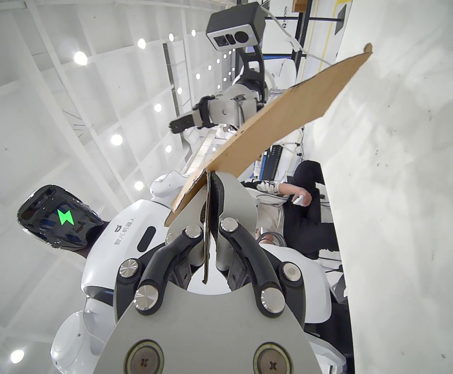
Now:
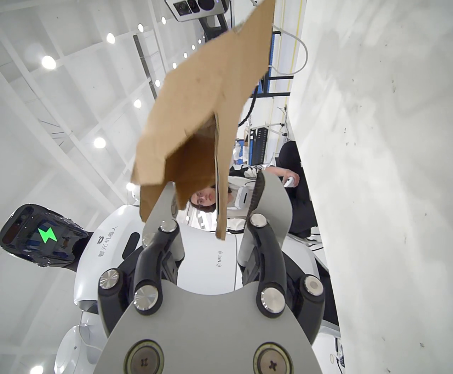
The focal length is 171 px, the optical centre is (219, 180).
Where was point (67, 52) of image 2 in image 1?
[99, 51]
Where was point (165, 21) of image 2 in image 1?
[195, 33]
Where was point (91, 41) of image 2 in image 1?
[123, 44]
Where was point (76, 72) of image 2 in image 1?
[105, 70]
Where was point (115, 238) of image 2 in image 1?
[133, 229]
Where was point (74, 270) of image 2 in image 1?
[84, 255]
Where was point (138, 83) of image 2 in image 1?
[161, 89]
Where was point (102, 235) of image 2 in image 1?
[120, 224]
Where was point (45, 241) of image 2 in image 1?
[62, 222]
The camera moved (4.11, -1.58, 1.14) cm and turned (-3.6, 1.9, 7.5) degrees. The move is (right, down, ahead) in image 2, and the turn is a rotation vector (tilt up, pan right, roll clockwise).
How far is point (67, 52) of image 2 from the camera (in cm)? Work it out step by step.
Same point in image 1: (99, 51)
Lens distortion: too large to triangulate
Estimated depth ≈ 243.3 cm
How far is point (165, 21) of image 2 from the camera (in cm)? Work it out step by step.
Same point in image 1: (195, 33)
Lens distortion: too large to triangulate
Estimated depth ≈ 400.1 cm
